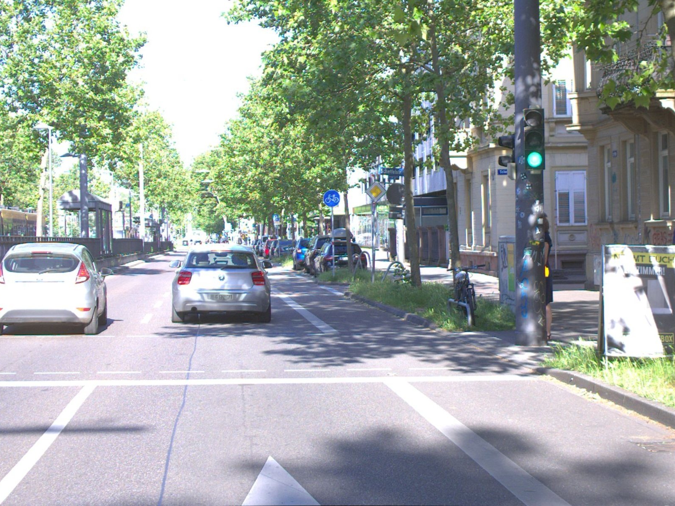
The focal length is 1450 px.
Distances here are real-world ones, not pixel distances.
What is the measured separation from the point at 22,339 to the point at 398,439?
42.3 ft

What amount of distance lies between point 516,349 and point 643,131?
1449cm

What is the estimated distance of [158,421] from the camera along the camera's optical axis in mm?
12182

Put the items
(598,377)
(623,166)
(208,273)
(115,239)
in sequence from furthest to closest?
(115,239), (623,166), (208,273), (598,377)

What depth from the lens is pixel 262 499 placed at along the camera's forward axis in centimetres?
838

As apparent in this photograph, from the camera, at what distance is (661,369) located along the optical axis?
15.0 metres

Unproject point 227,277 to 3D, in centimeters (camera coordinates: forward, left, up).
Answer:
(2476, 189, -41)

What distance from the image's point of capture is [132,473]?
939 cm

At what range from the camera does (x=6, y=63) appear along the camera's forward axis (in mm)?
47099

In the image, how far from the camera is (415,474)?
9301 mm

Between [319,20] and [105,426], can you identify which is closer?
[105,426]

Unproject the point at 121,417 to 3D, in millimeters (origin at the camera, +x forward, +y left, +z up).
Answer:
(12425, 1858, -1403)

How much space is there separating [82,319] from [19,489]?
42.4 feet

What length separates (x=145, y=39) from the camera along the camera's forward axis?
48953 millimetres

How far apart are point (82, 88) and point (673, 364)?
3706cm

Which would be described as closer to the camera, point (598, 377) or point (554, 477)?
point (554, 477)

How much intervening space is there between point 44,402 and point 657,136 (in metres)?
22.0

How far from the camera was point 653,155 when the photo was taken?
33472 mm

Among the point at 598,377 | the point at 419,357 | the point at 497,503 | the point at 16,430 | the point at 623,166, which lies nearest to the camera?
the point at 497,503

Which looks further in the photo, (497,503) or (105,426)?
(105,426)

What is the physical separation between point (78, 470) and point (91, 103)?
41.4 m

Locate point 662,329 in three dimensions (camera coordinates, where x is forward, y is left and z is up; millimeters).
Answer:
(15167, -3405, -795)

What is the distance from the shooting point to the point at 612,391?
13.5 meters
